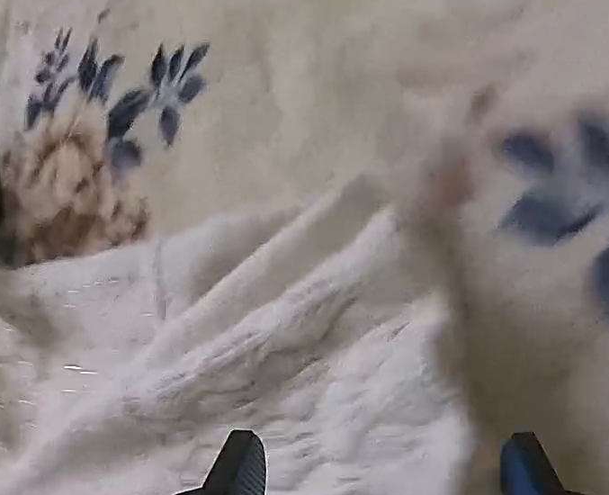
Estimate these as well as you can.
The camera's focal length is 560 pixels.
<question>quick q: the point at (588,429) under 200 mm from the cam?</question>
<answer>Yes</answer>
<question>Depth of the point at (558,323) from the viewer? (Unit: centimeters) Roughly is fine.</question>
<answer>14</answer>
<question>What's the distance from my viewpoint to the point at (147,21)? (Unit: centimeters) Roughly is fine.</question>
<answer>25</answer>
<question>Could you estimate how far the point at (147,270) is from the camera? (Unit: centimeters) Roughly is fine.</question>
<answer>22</answer>
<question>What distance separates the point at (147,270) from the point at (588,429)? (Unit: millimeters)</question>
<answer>171</answer>
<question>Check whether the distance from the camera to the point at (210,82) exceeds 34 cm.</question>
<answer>No</answer>
